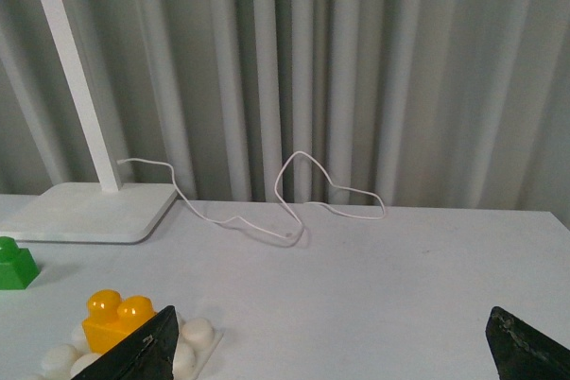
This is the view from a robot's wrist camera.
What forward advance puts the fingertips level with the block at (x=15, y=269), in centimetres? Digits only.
26.0
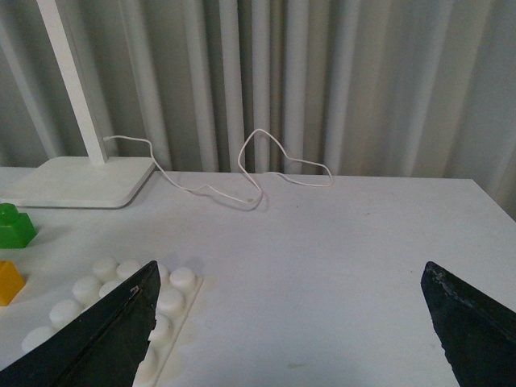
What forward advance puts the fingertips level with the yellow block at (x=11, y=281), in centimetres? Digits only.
18.0
